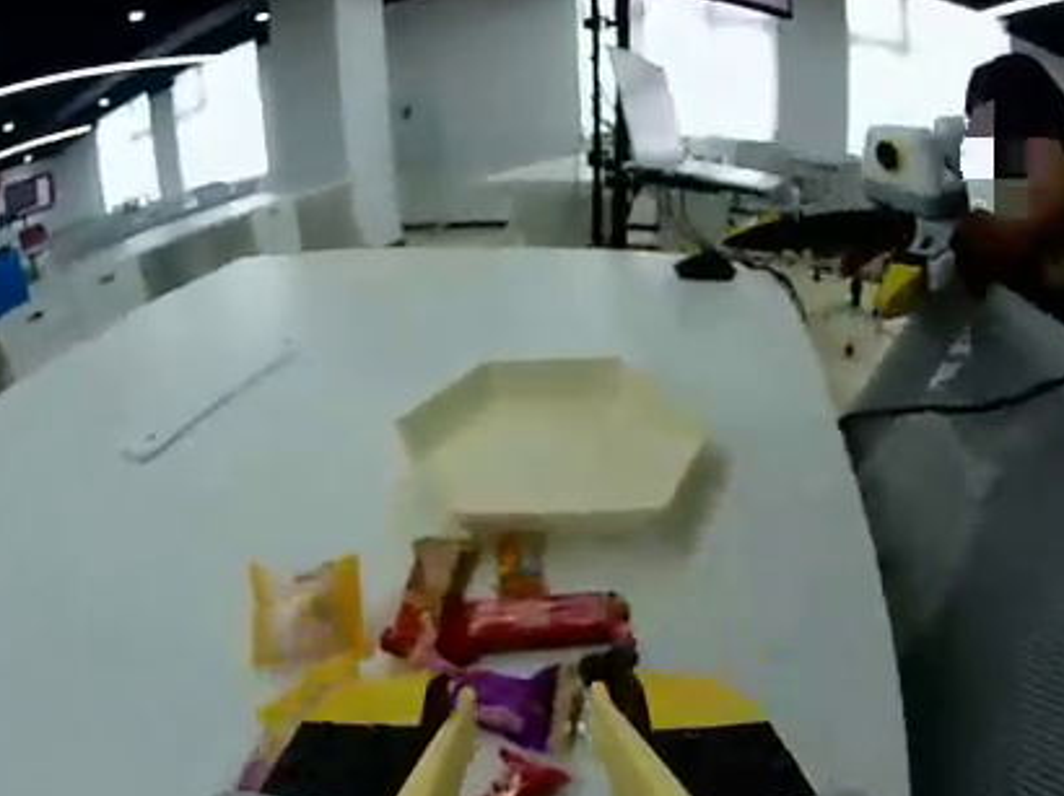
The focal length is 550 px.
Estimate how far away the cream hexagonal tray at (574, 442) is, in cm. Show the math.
Physical span ≈ 20.8 cm
Edges: (403, 443), (701, 443)
Apparent span = 701 − 403 = 298 px
Depth = focal length × physical span / apparent span = 550 × 20.8 / 298 = 38.4 cm
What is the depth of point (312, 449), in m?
0.41
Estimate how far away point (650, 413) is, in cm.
41.2
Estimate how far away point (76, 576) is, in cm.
28.3
